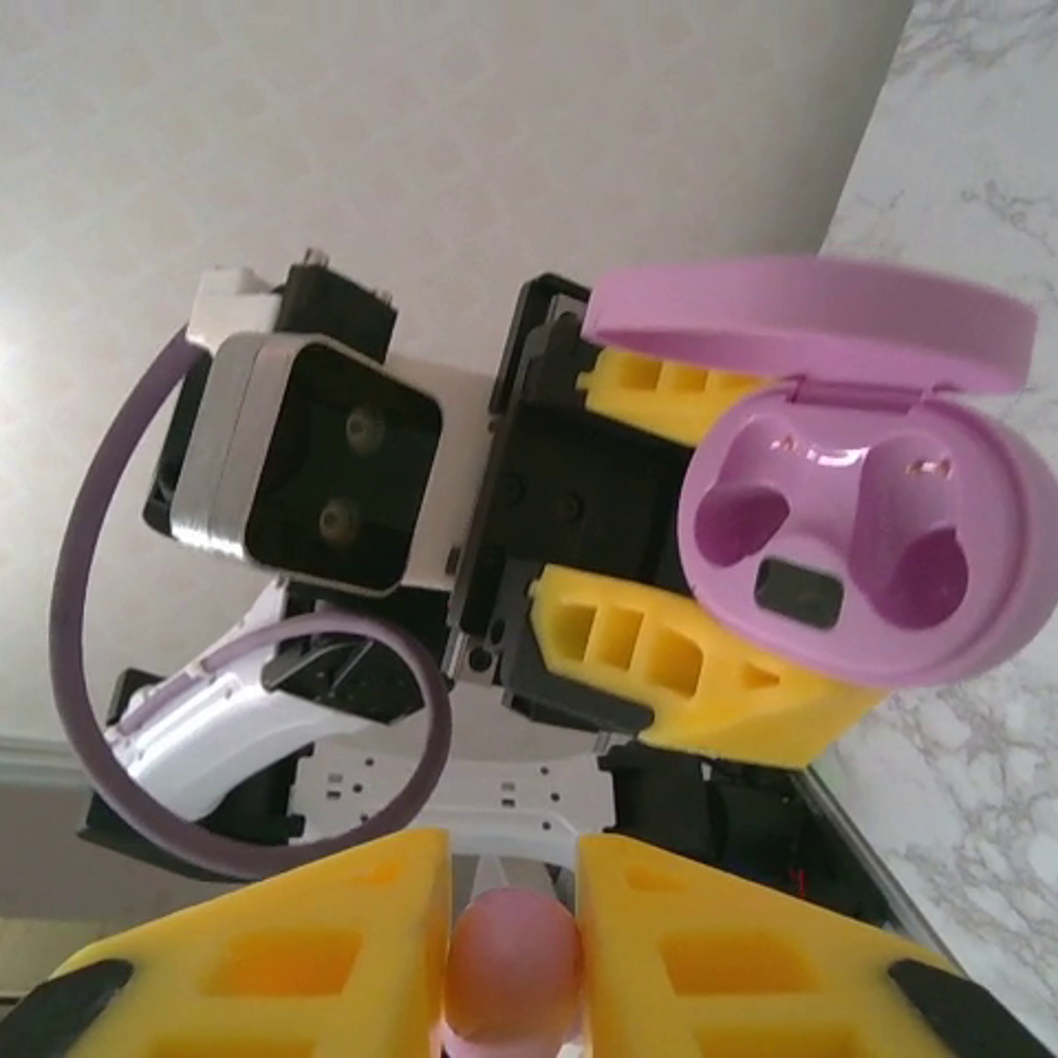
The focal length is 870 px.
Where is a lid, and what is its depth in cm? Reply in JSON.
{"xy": [781, 318], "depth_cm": 8.7}
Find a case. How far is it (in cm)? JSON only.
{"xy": [873, 530], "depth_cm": 11.2}
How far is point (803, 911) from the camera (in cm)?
7.0
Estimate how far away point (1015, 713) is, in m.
0.442
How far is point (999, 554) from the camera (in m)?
0.098
